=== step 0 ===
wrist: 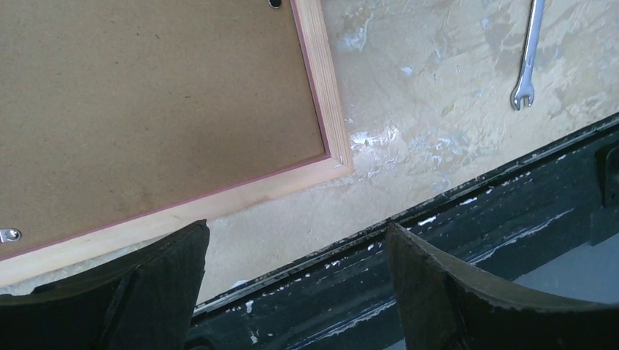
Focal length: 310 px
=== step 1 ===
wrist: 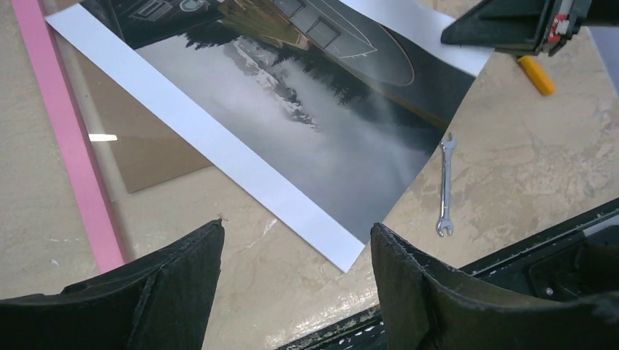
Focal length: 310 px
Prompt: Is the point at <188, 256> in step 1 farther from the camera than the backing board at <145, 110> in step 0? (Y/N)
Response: N

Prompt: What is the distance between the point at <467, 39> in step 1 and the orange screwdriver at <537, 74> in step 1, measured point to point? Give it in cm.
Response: 26.1

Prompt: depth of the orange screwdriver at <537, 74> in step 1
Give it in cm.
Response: 46.4

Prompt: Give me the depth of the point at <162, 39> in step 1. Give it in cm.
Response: 33.5

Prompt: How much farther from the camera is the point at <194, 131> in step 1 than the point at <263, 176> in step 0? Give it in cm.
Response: 10.9

